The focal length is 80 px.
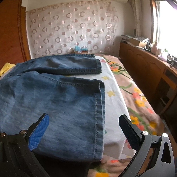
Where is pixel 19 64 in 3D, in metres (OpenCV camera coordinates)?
(-0.469, -0.171, 0.416)

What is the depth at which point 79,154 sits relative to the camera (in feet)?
0.341

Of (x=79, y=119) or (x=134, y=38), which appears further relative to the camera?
(x=134, y=38)

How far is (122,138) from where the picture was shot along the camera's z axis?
12.8 cm

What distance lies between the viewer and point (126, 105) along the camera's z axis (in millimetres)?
514

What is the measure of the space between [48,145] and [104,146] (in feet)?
0.327

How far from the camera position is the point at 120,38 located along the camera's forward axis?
1777 millimetres

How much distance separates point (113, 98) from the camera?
21.2cm

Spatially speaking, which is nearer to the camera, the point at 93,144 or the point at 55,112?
the point at 93,144

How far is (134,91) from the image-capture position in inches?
24.77

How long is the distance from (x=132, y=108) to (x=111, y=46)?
1893 mm

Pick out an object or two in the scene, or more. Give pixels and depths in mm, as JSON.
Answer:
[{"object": "bed", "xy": [115, 100], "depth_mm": 204}]

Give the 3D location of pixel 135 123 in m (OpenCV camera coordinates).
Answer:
(0.276, 0.198, 0.401)

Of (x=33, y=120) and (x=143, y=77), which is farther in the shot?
(x=143, y=77)

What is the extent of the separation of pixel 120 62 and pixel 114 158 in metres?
1.318

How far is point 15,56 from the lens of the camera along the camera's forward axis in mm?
816

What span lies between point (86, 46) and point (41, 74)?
197.0cm

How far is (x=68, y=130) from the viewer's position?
13.7 cm
